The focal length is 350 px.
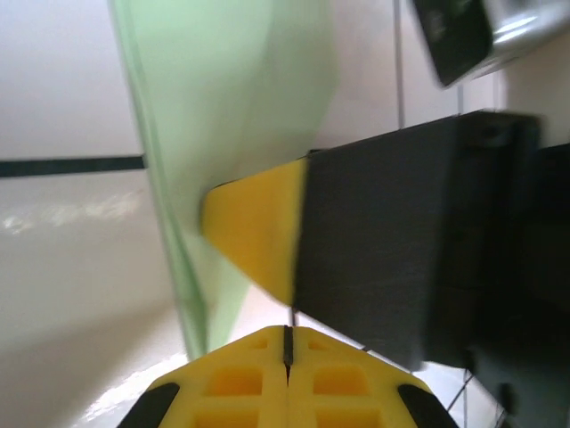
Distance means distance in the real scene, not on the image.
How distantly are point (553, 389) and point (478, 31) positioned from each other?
91 millimetres

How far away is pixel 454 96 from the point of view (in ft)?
0.854

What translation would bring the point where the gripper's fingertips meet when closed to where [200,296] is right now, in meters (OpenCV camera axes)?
(-0.027, -0.009, 0.017)

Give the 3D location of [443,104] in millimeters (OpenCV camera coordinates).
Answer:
(111, -78, 244)

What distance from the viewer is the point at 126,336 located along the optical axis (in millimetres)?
94

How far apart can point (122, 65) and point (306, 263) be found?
0.069m

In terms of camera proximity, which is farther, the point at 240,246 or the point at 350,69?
the point at 350,69

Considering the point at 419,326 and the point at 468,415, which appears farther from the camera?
the point at 468,415

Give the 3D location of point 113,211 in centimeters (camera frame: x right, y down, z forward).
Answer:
(-4.4, -0.1, 9.1)

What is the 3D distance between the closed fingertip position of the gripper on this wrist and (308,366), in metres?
0.024

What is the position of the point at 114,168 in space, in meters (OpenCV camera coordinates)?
(-0.044, -0.012, 0.091)

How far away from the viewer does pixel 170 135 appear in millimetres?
101

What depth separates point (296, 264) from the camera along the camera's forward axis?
81 mm

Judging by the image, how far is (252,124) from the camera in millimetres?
123

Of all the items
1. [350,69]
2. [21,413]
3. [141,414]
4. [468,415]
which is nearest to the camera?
[141,414]

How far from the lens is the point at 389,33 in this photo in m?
0.188

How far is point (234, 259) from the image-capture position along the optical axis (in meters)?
0.095

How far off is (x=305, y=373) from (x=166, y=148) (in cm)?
7.0

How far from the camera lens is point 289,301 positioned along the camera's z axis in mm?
83

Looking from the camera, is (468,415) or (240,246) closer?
(240,246)

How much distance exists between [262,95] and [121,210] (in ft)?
0.209

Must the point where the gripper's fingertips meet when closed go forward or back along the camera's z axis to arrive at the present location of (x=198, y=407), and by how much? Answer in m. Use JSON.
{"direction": "back", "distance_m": 0.035}

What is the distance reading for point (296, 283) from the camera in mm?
82

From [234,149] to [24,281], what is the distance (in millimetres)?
68

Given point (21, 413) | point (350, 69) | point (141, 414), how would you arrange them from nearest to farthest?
point (141, 414) < point (21, 413) < point (350, 69)

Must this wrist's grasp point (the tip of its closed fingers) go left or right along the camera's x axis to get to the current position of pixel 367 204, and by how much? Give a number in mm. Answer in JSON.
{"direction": "right", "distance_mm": 17}

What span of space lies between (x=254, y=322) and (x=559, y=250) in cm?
9.3
